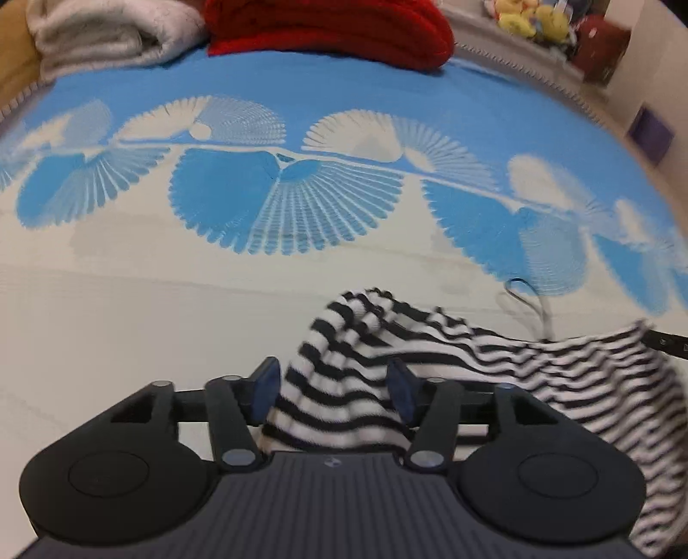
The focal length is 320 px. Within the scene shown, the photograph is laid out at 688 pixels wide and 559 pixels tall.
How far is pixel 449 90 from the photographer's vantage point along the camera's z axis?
0.557 m

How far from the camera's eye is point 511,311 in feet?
0.916

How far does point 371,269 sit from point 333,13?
583 millimetres

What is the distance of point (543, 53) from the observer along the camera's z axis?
80.0cm

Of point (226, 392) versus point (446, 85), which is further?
point (446, 85)

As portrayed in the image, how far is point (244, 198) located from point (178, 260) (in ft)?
0.309

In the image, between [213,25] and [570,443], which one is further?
[213,25]

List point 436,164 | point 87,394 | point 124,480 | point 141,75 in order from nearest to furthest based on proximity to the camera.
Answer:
point 124,480
point 87,394
point 436,164
point 141,75

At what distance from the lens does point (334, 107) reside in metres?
0.436

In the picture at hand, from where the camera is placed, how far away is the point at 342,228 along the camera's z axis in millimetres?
304

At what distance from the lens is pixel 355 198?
1.084 feet

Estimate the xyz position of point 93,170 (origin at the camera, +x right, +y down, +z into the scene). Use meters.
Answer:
(-0.318, -0.155, 0.312)

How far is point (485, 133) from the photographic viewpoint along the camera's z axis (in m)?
0.471

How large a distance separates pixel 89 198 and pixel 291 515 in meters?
0.401

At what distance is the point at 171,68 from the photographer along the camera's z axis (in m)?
0.494

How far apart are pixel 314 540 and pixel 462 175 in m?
0.433

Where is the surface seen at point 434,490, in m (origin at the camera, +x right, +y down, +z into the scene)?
(0.019, 0.038, 0.050)

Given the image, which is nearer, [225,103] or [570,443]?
[570,443]

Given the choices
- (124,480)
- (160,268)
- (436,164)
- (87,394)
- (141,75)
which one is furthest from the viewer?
(141,75)

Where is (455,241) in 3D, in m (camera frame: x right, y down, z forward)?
(0.127, -0.049, 0.319)

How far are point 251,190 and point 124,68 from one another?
0.602 m

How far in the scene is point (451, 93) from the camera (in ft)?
1.813

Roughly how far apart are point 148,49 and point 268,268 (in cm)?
67.0
